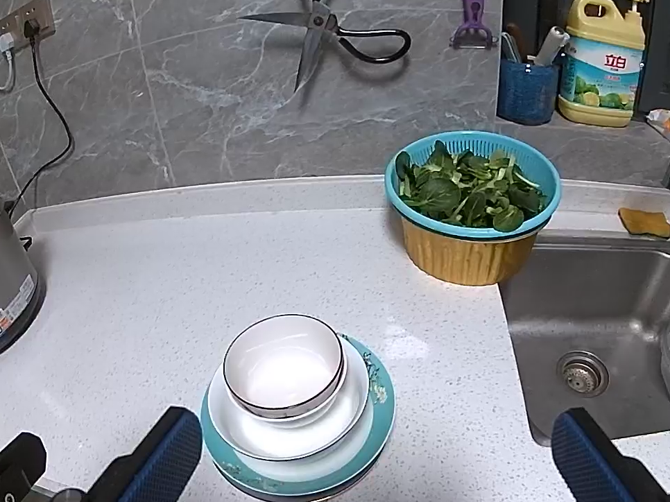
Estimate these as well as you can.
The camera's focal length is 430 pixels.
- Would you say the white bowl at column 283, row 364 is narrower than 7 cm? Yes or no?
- no
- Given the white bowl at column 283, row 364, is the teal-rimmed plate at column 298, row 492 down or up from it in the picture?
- down
